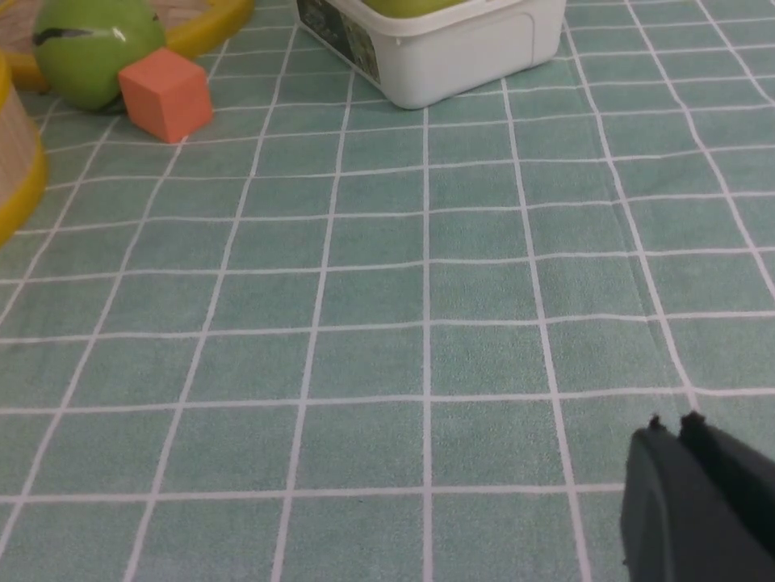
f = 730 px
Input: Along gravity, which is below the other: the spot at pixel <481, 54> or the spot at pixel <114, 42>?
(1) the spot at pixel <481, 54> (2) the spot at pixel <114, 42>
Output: 1
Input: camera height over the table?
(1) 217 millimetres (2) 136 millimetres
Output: 1
